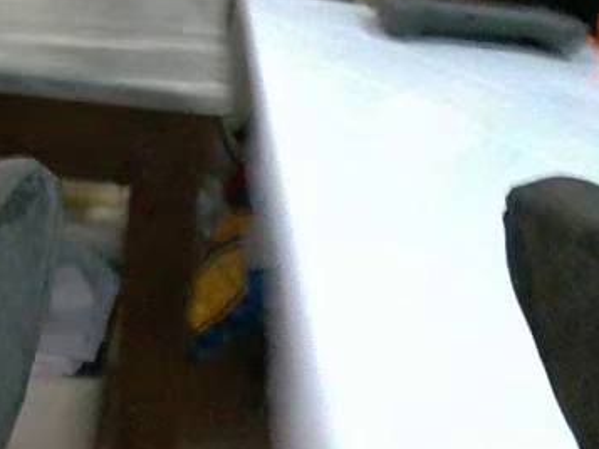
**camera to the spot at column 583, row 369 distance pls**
It's roughly 0.087 m from the lens.

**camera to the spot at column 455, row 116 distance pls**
It's roughly 0.483 m from the lens.

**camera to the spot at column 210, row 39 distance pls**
It's roughly 0.535 m from the lens.

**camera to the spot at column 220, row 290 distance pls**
It's roughly 0.859 m from the lens.

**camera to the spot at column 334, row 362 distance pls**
It's roughly 0.238 m from the lens.

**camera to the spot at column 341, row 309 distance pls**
It's roughly 0.267 m from the lens.

